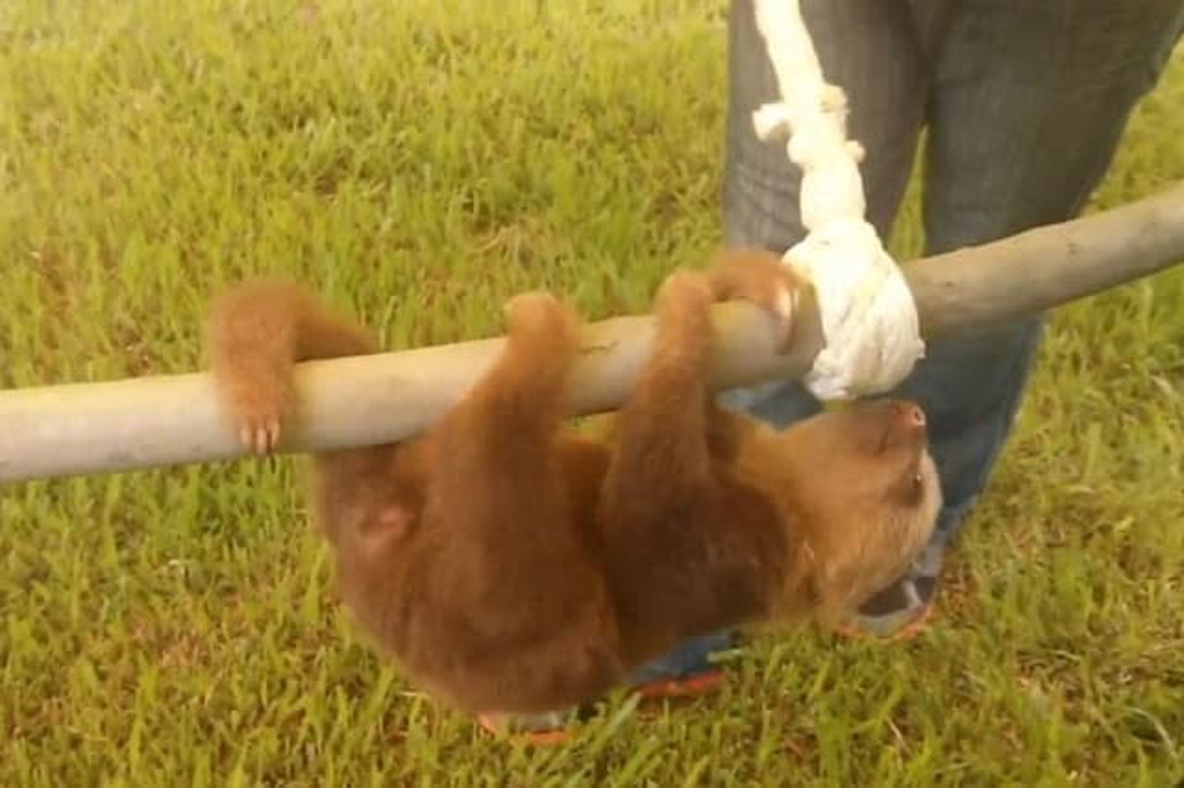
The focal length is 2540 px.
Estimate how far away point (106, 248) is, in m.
2.675
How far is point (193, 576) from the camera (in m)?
2.323
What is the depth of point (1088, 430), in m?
2.571
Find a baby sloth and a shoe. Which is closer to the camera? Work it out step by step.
Baby sloth: at (574, 511), depth ~ 148.0 cm
Shoe: at (644, 683), depth ~ 223.4 cm
Depths: 148.0 < 223.4
Closer to the camera: baby sloth
